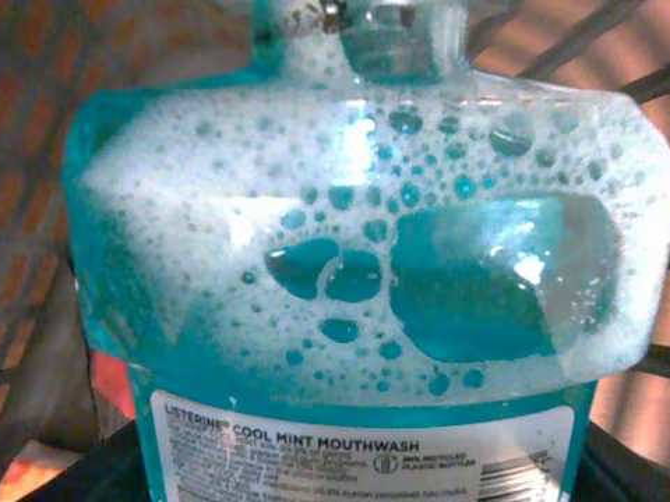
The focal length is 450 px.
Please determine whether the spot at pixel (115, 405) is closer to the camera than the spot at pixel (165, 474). No.
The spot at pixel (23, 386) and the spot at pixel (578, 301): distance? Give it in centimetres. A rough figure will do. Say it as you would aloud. Thirty centimetres.
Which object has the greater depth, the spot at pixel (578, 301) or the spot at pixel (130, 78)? The spot at pixel (130, 78).
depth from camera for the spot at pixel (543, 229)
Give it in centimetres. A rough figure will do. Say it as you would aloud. Six centimetres.
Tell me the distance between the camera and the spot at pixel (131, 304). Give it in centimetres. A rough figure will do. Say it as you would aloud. Six centimetres.
